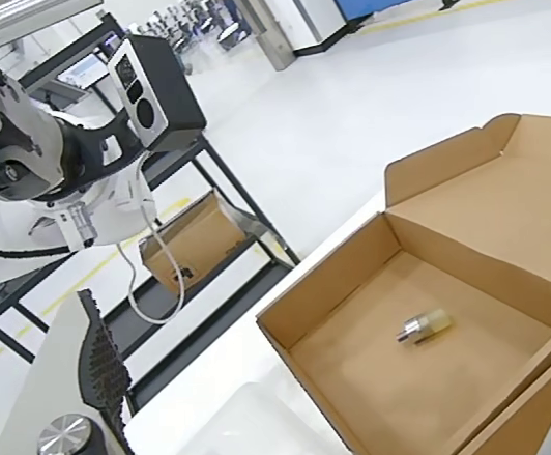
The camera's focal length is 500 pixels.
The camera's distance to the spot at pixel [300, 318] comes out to 62 centimetres.
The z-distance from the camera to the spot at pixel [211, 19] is 476 centimetres.
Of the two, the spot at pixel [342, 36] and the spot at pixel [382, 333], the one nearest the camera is the spot at pixel [382, 333].
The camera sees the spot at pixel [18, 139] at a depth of 33 centimetres.
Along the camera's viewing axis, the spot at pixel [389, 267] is 63 centimetres out.
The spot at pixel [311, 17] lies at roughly 405 centimetres from the camera.
